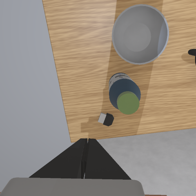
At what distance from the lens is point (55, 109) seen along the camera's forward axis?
1.22m

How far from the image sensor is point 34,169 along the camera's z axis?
134.8cm

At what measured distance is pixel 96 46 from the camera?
0.37m

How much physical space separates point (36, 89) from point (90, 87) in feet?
2.93

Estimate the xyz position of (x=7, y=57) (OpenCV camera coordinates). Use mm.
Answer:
(-587, -261, 1146)

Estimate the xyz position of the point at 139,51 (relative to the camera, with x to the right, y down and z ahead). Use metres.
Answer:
(0.089, -0.099, 0.361)

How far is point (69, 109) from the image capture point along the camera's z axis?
1.333 ft

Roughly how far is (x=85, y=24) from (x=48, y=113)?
960 millimetres

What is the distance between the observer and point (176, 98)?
38.6cm

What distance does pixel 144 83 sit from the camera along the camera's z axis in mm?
382

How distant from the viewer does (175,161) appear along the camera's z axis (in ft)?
2.62

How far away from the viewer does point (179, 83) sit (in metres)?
0.38

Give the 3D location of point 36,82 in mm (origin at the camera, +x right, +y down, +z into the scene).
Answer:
(-411, -106, 1176)

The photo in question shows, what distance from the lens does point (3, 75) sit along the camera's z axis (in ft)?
3.86
